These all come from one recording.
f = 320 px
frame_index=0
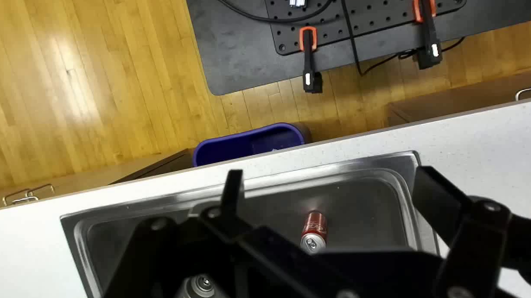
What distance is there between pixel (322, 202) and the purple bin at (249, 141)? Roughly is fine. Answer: 66 centimetres.
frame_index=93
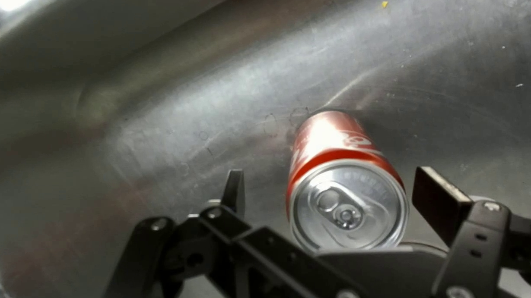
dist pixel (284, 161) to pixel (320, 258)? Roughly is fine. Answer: 16 centimetres.
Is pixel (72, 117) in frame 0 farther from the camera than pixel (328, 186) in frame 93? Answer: Yes.
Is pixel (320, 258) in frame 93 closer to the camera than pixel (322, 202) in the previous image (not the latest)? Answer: Yes.
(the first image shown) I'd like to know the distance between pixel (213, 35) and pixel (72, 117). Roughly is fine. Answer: 140 centimetres.
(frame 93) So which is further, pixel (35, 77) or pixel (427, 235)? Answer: Pixel (427, 235).
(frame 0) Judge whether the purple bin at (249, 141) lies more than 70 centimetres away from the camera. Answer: Yes.
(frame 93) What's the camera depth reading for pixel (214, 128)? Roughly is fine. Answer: 25 centimetres.
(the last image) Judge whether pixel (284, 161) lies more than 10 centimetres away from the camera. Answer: Yes.
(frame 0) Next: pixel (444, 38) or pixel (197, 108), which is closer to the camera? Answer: Pixel (444, 38).
